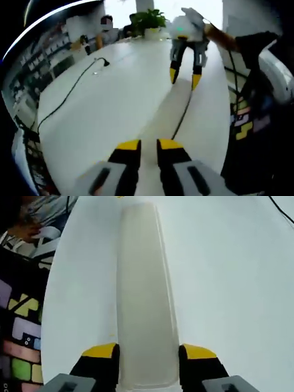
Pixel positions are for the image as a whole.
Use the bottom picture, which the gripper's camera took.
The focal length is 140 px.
Q: Is the cutlery case at [145, 289] small enough across to fit a 70 mm opening?
a) Yes b) No
A: a
Q: What distance is the cutlery case at [145, 289] from the camera at?
a) 278 mm b) 124 mm c) 185 mm
A: b
